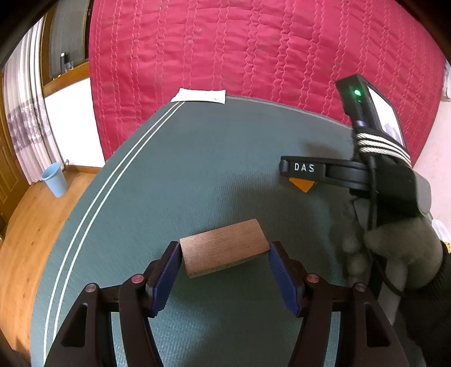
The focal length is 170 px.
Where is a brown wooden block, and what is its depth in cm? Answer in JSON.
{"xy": [215, 250], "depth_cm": 11.3}
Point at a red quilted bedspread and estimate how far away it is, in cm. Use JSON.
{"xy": [183, 52], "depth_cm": 40.0}
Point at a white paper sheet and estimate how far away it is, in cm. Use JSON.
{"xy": [185, 94], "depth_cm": 43.1}
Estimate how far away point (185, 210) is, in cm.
17.4
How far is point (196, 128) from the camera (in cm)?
30.0
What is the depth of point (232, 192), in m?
0.198
